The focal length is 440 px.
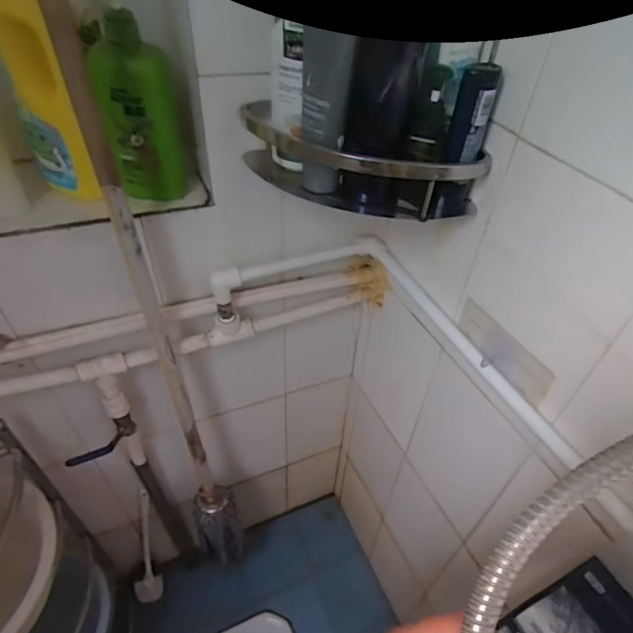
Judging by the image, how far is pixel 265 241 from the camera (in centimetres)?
72.8

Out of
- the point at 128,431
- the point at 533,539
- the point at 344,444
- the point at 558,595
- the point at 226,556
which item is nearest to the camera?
the point at 533,539

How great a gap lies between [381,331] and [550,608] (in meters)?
0.528

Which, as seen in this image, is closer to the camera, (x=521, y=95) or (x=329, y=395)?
(x=521, y=95)

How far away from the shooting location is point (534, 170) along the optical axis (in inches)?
18.29

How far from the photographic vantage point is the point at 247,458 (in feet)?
3.499

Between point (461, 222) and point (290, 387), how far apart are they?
0.547m

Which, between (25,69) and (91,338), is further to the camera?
(91,338)

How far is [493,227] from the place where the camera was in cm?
53.2

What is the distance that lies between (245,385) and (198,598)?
716 mm

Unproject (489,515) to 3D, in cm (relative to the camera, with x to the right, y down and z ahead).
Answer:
(27.2, 31.5, 64.4)

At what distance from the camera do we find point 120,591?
108.1 centimetres

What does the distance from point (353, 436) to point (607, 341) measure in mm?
817

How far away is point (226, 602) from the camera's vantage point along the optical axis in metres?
1.153

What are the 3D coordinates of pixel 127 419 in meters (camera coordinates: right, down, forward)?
(-0.330, 0.186, 0.769)

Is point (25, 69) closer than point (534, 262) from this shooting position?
No

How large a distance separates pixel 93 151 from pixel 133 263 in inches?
5.22

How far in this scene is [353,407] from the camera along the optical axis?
109.0 centimetres

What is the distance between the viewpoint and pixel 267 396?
96.1 centimetres

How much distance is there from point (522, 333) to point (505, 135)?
0.212 m

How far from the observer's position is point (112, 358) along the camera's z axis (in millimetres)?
674

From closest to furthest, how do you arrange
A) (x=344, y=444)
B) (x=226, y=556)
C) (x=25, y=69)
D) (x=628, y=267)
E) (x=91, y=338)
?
(x=628, y=267), (x=25, y=69), (x=91, y=338), (x=226, y=556), (x=344, y=444)

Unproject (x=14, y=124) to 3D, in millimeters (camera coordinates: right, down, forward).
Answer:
(-354, -217, 581)
